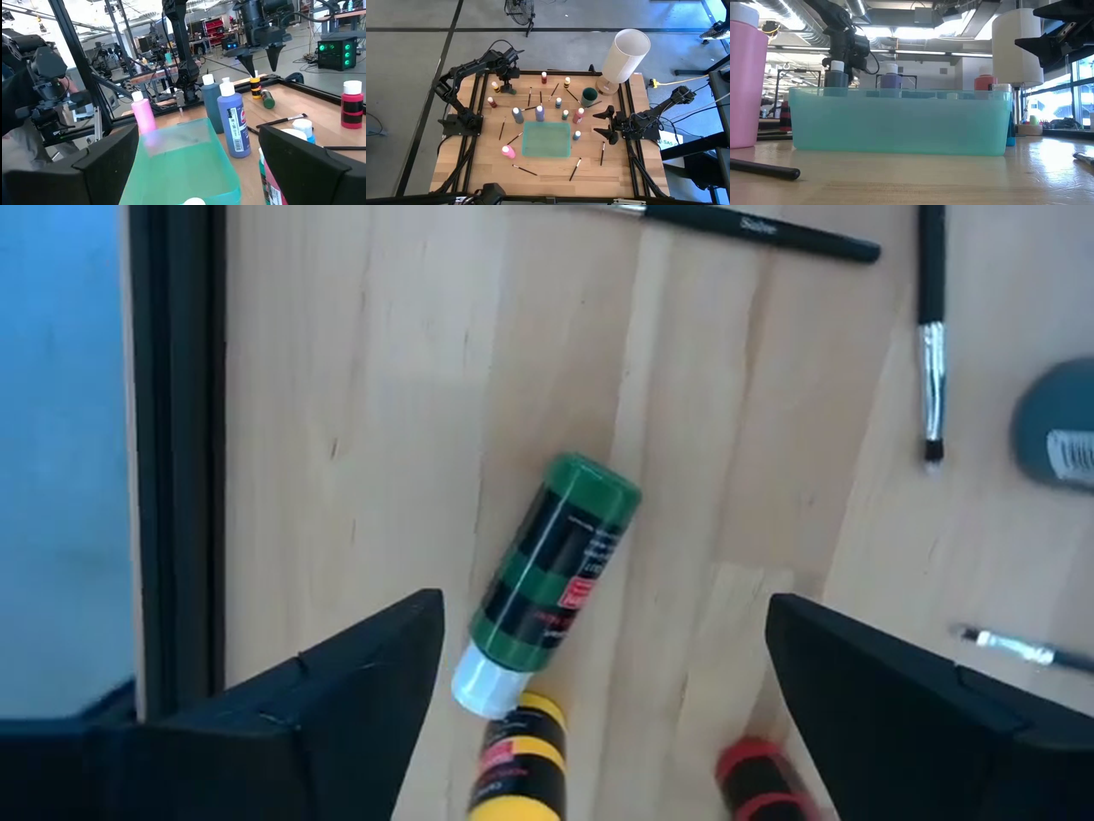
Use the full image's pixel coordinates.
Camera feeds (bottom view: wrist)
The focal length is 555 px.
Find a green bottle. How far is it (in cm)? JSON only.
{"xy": [552, 574], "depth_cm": 18.7}
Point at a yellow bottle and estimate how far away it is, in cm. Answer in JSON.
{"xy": [519, 767], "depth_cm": 18.5}
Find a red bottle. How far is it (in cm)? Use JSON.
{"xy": [750, 779], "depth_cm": 21.9}
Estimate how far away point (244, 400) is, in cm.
20.7
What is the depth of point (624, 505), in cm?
18.8
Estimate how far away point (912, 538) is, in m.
0.215
